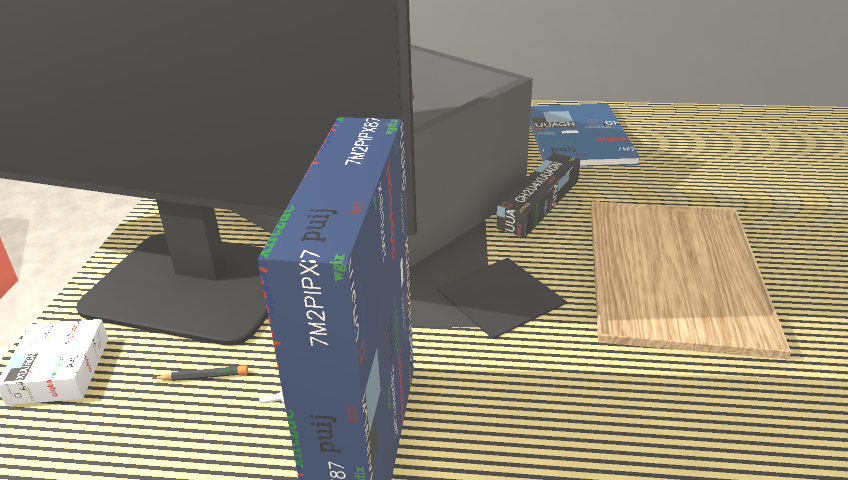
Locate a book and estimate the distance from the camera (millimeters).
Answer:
[582, 134], 1134 millimeters

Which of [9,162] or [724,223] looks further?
[724,223]

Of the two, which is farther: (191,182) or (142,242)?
(142,242)

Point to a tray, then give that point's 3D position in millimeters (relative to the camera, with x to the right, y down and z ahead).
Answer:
(680, 281), at (296, 48, 822)

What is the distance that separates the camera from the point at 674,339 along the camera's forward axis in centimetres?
74.0

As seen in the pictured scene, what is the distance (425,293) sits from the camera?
820mm

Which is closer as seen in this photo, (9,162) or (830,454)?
(830,454)

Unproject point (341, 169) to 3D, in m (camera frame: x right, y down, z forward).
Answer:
(-0.057, -0.049, 0.496)

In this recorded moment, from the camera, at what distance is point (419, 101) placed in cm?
105.5

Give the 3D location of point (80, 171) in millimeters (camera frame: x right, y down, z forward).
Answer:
(-378, -75, 785)

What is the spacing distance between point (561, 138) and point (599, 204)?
197 mm

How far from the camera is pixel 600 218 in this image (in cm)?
94.1

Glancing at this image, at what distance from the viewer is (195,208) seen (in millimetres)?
781

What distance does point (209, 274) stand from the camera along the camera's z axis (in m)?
0.830

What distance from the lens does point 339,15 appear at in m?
0.602

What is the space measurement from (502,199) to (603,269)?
0.601 feet

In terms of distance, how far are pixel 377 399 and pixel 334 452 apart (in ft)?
0.159

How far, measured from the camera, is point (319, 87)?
644mm

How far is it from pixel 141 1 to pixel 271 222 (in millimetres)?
339
